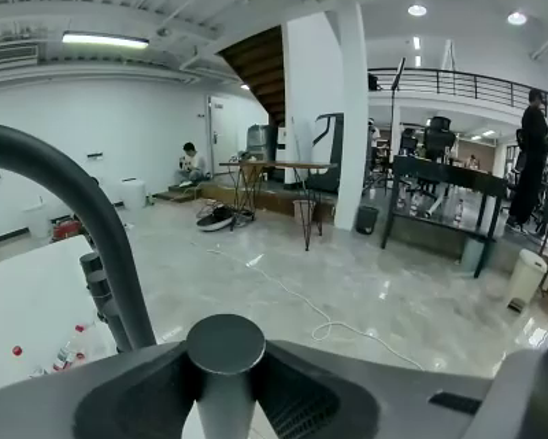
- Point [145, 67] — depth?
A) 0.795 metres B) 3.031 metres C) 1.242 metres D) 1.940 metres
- B)
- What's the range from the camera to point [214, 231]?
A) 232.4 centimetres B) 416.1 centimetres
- A)
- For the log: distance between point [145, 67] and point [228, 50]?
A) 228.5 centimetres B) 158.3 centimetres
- B)
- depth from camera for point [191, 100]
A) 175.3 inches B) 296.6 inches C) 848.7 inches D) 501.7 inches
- A)
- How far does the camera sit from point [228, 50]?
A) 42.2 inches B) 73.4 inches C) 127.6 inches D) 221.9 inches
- C)
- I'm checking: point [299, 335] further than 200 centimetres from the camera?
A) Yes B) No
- B)
